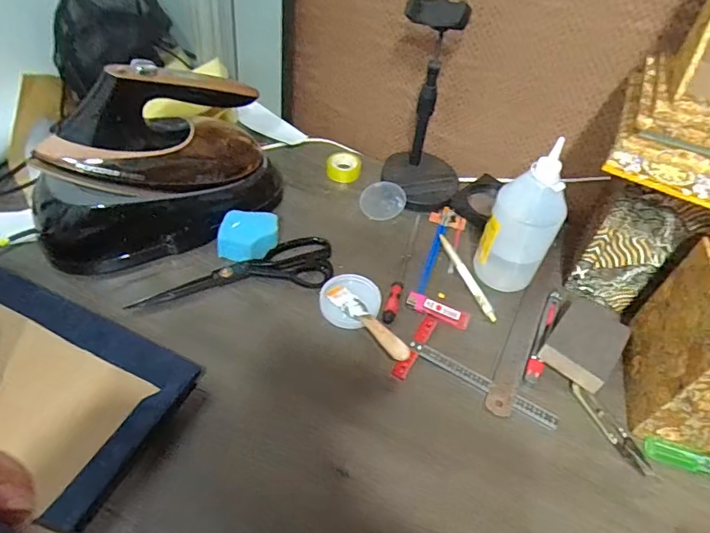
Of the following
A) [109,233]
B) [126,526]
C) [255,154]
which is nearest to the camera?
[126,526]

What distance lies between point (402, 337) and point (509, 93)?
36.2 centimetres

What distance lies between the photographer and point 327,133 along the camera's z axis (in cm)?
79.8

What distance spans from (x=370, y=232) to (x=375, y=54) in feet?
0.85

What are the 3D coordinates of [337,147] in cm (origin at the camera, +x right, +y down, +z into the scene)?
(-2.8, -19.1, 76.1)

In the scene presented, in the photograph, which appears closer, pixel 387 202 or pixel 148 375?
pixel 148 375

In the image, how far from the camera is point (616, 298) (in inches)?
22.64

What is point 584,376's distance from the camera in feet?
1.64

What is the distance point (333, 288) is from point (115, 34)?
1.637ft

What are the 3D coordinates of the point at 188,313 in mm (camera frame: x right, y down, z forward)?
(-189, 53, 540)

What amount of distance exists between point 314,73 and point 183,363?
1.626 ft

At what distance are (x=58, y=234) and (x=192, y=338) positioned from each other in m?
0.20

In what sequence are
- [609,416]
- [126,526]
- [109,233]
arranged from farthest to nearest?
[109,233] > [609,416] > [126,526]

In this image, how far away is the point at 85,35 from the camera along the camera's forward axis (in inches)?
26.08

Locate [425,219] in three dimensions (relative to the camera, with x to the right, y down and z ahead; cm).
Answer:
(10.1, -6.7, 67.6)

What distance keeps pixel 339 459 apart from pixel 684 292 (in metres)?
0.37

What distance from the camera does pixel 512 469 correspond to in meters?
0.45

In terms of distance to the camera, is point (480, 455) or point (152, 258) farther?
point (152, 258)

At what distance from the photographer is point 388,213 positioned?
670mm

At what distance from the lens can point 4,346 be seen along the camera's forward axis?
1.511 ft

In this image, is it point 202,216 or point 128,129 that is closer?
point 128,129

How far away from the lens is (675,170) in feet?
1.37

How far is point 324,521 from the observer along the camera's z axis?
0.43 meters
